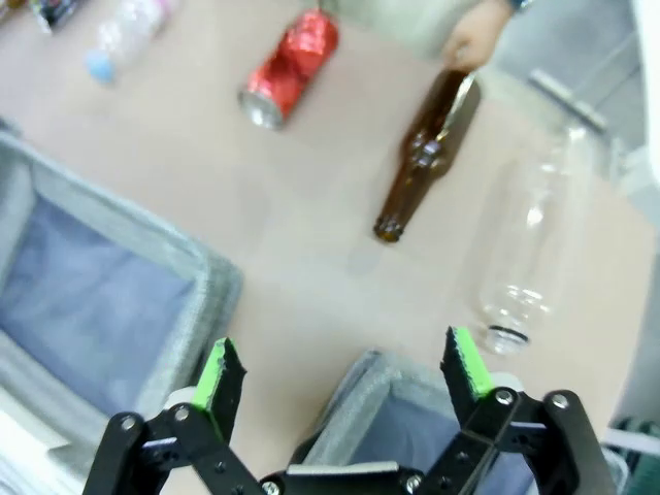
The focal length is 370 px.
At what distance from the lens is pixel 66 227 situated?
1.042 ft

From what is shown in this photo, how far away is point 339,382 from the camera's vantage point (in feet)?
1.065

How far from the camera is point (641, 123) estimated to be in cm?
146.3

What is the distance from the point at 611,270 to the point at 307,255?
1.204ft

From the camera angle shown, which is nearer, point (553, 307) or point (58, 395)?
point (58, 395)

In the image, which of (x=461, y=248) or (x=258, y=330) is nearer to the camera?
(x=258, y=330)

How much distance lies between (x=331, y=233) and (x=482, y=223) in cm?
15.6

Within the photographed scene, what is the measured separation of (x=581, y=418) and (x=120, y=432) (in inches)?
4.94

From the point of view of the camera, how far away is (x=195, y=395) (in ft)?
0.358

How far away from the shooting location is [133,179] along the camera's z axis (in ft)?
1.117

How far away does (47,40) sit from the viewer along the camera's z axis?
0.362m

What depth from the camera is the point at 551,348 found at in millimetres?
347

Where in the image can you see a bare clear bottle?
(530, 249)

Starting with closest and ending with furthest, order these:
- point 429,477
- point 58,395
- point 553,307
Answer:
point 429,477 → point 58,395 → point 553,307

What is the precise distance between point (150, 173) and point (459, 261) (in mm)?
320

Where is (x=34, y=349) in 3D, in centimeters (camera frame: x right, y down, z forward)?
(-30.6, 9.7, 29.5)

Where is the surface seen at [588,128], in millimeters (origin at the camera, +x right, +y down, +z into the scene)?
(1321, -649, 1535)

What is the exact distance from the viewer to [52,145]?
13.33 inches
